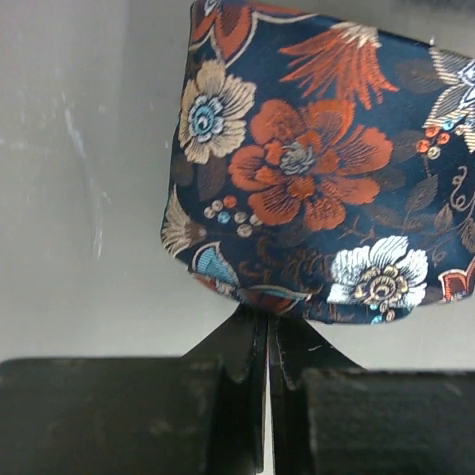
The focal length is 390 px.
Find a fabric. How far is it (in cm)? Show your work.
Pixel: (338, 190)
Edges: (359, 322), (400, 37)
Apparent span = √((400 - 359)² + (322 - 37)²) = 288 px
True span ≈ 6.7 cm
Depth = focal length · true span / apparent span = 390 · 6.7 / 288 = 9.1 cm
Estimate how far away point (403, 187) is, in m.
0.09
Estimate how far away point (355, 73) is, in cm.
8.4
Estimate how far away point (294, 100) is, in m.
0.09
